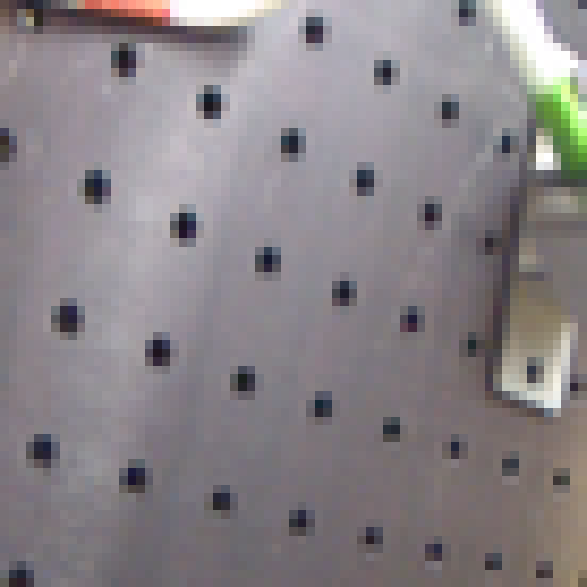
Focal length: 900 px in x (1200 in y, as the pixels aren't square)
Which is nearer to us in this shot, pixel (531,404) or pixel (293,191)?

Pixel (293,191)

Is the separation between pixel (216,412) and the camera under 10 centimetres? Yes or no?

No

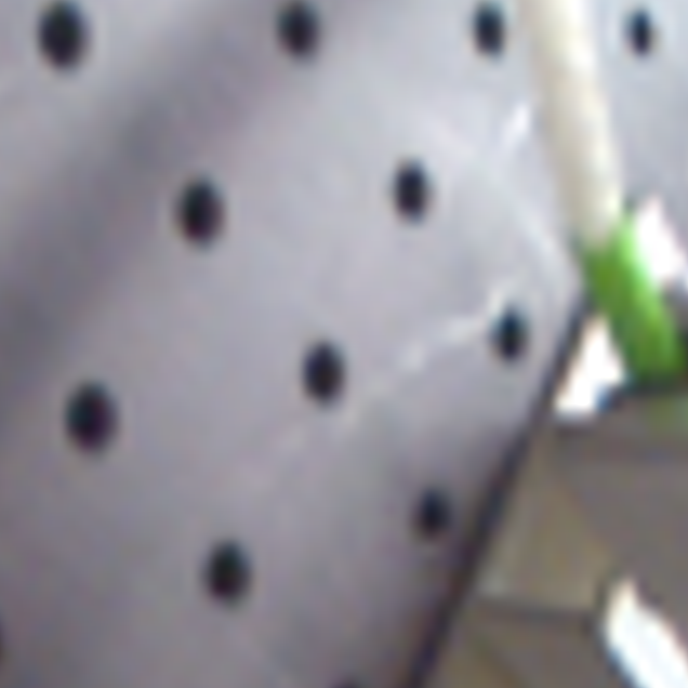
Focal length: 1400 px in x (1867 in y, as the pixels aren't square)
Is the separation between pixel (668,456) and the camera under 8 centimetres? Yes or no?

No

